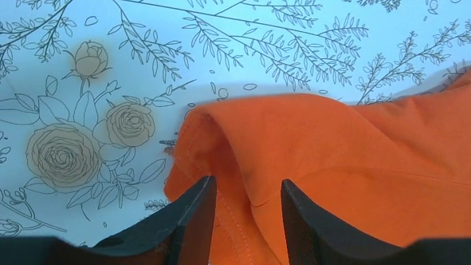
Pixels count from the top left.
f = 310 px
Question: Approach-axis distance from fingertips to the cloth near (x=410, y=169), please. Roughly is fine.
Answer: about 4 centimetres

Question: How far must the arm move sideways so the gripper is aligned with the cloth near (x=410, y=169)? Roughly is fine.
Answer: 11 centimetres to the right

